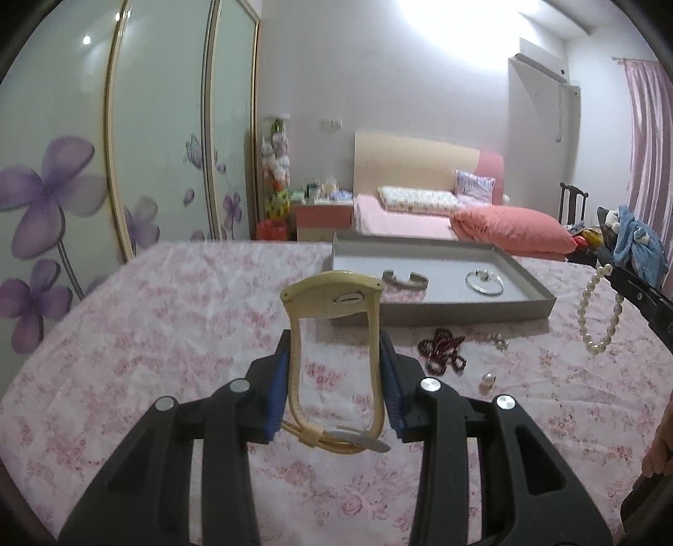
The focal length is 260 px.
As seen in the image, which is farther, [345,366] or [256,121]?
[256,121]

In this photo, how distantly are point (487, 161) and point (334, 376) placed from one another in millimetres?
2598

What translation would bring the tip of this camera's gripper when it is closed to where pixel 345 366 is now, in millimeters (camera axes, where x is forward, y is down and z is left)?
(108, 53, -9)

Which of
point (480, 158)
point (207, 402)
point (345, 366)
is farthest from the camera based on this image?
point (480, 158)

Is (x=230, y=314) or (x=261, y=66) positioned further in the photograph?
(x=261, y=66)

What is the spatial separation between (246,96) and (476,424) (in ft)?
7.86

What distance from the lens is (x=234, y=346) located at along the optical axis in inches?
9.93

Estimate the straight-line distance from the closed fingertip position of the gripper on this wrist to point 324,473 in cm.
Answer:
10.6

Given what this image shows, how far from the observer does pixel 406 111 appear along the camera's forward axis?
192.0 centimetres

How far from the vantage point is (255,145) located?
204.1 centimetres

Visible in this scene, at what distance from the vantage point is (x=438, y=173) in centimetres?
209.5

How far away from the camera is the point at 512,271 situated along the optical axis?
39.4 cm

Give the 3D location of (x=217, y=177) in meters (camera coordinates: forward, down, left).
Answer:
(1.461, -0.622, 0.767)

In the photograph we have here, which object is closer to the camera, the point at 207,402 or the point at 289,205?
the point at 207,402

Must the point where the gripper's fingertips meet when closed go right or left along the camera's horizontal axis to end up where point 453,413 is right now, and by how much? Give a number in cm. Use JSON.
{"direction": "right", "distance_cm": 3.3}

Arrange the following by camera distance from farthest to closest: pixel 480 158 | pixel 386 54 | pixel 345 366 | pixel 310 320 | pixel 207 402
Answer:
pixel 480 158 > pixel 386 54 > pixel 310 320 > pixel 345 366 > pixel 207 402

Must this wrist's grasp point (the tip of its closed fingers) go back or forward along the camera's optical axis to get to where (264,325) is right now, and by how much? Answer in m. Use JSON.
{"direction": "forward", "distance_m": 0.156}

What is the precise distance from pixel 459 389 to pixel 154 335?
0.34m

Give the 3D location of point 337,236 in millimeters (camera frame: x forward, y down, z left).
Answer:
(458, -67, -2)

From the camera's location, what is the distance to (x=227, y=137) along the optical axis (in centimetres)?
151.7

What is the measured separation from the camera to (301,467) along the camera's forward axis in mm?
146

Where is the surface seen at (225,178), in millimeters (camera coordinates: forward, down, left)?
(1591, -667, 769)

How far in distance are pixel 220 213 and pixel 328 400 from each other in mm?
1649

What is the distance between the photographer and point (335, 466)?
0.15m

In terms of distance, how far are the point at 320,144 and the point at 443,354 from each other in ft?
7.31

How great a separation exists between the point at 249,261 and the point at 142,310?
0.20m

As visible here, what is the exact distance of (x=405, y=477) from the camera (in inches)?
5.39
